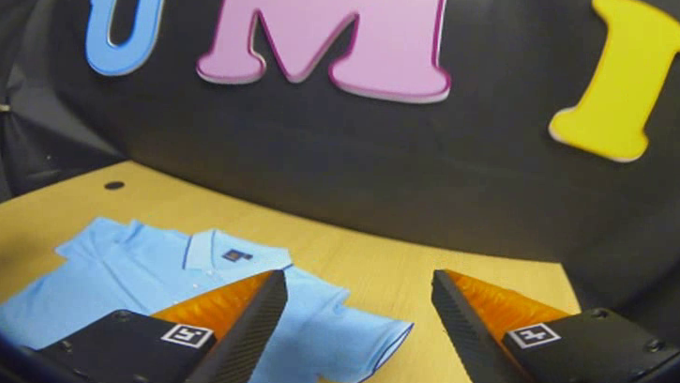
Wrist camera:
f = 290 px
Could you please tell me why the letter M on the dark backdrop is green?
The letter M is actually pink, not green.
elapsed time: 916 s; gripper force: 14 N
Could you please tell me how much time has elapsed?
The elapsed time is 916 seconds.
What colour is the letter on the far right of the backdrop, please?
The letter on the far right is yellow.
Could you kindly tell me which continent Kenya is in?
Kenya is in Africa.
distance from camera to the spot at [222, 150]? No need to be exact.
0.51 metres.
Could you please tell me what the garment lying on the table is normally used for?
Wearing on the upper body
